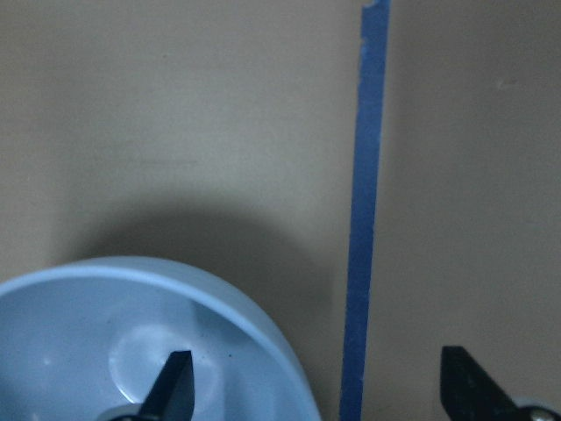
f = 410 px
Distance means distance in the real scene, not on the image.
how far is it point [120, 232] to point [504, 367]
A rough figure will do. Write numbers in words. eighteen centimetres
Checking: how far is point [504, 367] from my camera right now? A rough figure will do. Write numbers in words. nineteen centimetres
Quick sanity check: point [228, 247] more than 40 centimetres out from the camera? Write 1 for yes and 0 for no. 0
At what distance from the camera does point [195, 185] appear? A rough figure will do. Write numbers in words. seventeen centimetres
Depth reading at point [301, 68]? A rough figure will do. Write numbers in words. sixteen centimetres
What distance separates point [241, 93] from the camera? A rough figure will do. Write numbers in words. sixteen centimetres
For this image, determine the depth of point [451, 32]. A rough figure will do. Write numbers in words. fifteen centimetres
